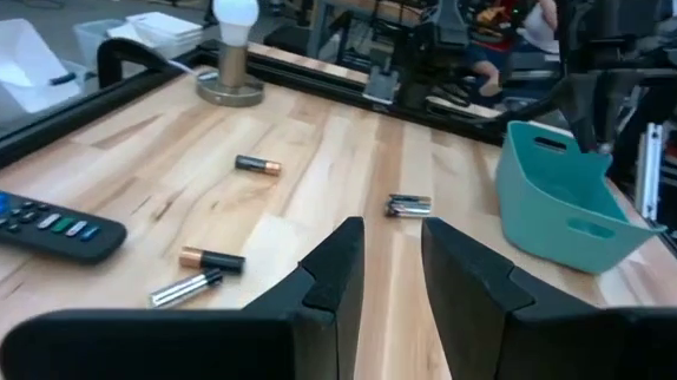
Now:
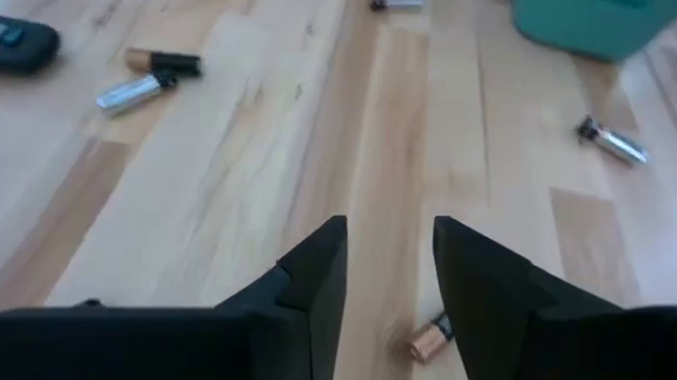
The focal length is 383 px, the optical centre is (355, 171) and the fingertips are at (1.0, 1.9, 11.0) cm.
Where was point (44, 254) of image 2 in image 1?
out of view
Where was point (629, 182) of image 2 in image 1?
out of view
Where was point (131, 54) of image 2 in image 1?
[185, 252]
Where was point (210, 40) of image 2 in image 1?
[251, 240]
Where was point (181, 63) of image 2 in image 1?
[227, 263]
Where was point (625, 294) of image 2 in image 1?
out of view
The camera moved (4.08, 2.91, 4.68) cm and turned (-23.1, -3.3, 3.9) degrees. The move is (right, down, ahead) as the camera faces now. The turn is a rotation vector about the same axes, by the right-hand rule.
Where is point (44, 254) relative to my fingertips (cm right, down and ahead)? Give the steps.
Same point in image 1: out of view, so can't triangulate
Estimated depth ≈ 19.3 cm
Right of the camera ≈ -15.9 cm
Down from the camera ≈ 4.2 cm
From the fingertips = (right, down, depth) - fingertips = (-15.9, 4.2, 19.3) - (1.0, 1.9, 11.0) = (-16.9, 2.3, 8.3) cm
Would closing now pinch that exact spot? no
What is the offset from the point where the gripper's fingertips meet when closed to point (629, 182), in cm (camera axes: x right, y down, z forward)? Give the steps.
Same point in image 1: out of view, so can't triangulate
Estimated depth ≈ 28.0 cm
Right of the camera ≈ 20.3 cm
Down from the camera ≈ 0.8 cm
From the fingertips = (right, down, depth) - fingertips = (20.3, 0.8, 28.0) - (1.0, 1.9, 11.0) = (19.3, -1.1, 17.0) cm
Would closing now pinch that exact spot? no
